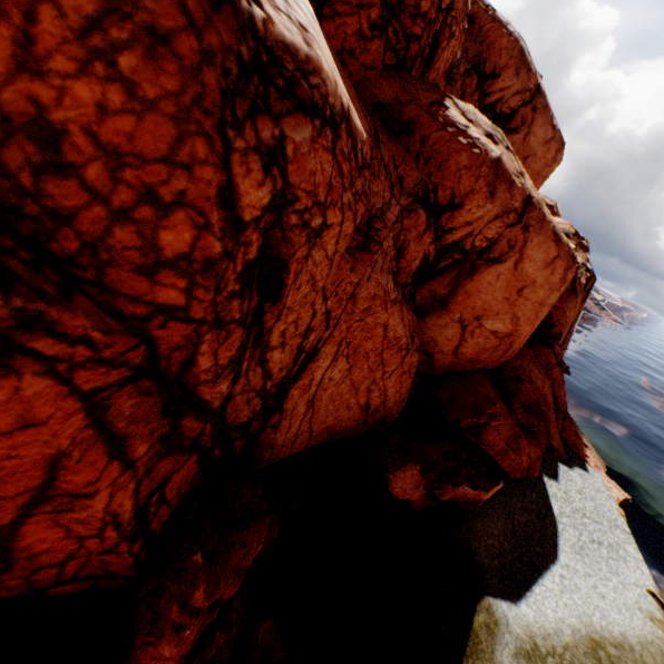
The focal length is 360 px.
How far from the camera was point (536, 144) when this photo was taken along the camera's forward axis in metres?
29.1

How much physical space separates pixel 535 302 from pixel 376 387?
12.8m

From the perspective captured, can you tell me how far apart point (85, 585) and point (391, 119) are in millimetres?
17344

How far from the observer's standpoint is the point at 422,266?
15.8m

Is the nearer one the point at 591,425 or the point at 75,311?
the point at 75,311

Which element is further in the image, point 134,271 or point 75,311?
point 134,271

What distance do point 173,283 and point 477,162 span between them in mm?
13785

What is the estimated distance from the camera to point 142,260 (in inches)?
203

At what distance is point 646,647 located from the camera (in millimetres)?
14936

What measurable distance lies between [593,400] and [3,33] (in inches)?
2140

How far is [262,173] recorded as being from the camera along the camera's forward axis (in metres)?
5.69

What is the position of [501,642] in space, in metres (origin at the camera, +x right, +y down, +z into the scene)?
(5.74, 10.43, 12.23)

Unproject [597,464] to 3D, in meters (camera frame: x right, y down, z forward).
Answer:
(21.38, 10.57, 28.70)

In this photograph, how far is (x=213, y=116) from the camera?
489cm

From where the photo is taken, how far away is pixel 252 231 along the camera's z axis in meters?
5.97

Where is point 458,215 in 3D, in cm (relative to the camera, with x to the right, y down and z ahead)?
(546, -503, 1516)

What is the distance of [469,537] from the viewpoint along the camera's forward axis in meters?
14.1

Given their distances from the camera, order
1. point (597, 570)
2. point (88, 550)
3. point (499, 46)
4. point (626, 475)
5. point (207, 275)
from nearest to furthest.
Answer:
point (207, 275), point (88, 550), point (597, 570), point (499, 46), point (626, 475)

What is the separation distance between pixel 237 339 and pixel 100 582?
252 inches

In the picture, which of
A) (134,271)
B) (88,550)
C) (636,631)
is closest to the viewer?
(134,271)

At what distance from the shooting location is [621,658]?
13936mm

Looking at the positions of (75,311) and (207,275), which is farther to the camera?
(207,275)

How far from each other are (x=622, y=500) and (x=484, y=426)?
51.7 feet
